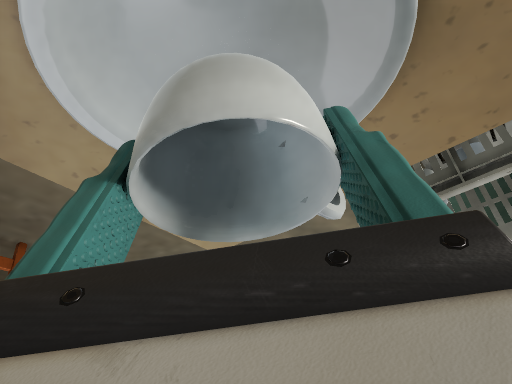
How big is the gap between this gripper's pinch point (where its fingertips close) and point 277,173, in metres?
0.027

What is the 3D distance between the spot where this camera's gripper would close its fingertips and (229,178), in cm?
2.3

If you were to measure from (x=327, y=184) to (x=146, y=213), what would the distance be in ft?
0.258

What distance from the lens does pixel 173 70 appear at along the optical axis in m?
0.233

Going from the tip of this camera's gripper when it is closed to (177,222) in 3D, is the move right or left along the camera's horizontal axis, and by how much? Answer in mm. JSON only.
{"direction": "left", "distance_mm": 28}

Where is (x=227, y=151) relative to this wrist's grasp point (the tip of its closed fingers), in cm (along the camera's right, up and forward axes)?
(-0.6, 0.0, 1.9)

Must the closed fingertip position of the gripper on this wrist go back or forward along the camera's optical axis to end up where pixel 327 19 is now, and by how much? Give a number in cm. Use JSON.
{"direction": "forward", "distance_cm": 3.0}

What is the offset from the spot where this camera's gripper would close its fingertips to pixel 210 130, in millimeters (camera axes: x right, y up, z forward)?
(-15, 10, 14)

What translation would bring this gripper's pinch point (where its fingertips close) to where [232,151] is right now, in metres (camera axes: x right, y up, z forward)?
(-0.003, 0.000, 0.020)

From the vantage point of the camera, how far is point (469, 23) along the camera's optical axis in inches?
9.20

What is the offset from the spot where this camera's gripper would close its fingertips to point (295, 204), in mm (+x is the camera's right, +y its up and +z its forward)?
(28, -28, 0)

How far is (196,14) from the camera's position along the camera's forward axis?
0.206 metres

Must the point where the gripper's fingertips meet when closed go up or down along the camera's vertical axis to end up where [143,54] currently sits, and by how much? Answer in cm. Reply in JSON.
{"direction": "up", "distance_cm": 5.8}

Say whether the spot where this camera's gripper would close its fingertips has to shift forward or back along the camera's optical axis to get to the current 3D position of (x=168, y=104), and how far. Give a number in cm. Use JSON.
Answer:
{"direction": "back", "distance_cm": 5.2}

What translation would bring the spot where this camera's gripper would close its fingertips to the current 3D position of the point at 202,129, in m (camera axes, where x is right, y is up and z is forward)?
(-0.018, 0.010, 0.012)

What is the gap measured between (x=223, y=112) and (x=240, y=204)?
0.083 m

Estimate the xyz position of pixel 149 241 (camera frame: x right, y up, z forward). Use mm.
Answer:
(-606, -282, 2164)

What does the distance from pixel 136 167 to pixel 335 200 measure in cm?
10.3

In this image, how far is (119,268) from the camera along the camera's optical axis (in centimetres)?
7.7

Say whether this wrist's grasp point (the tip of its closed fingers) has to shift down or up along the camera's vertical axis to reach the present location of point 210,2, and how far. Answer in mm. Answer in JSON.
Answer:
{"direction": "up", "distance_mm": 78}
